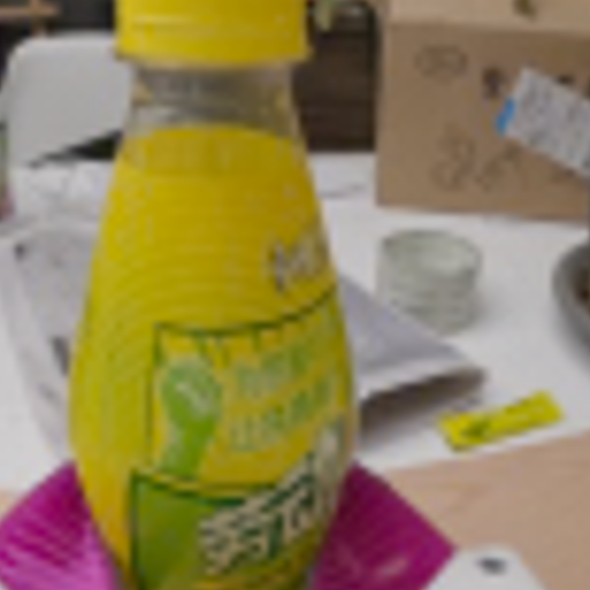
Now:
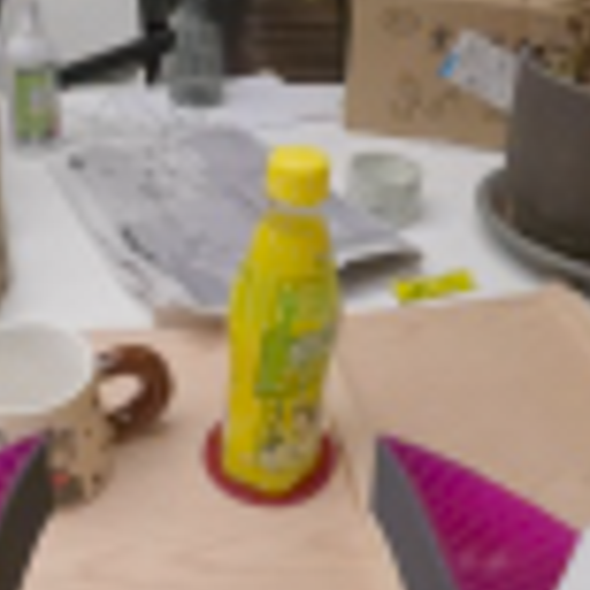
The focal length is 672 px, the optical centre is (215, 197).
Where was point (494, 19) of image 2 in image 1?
[558, 53]
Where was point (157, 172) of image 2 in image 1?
hidden
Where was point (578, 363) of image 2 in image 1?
out of view
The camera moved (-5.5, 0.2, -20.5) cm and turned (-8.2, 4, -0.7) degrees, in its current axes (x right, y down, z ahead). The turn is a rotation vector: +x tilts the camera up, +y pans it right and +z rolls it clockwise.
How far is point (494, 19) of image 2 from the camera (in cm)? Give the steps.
Same point in image 1: (558, 53)
Lens distortion: too large to triangulate
Depth ≈ 83.9 cm
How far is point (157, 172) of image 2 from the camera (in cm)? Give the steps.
Same point in image 1: hidden, so can't triangulate
Depth ≈ 79.2 cm
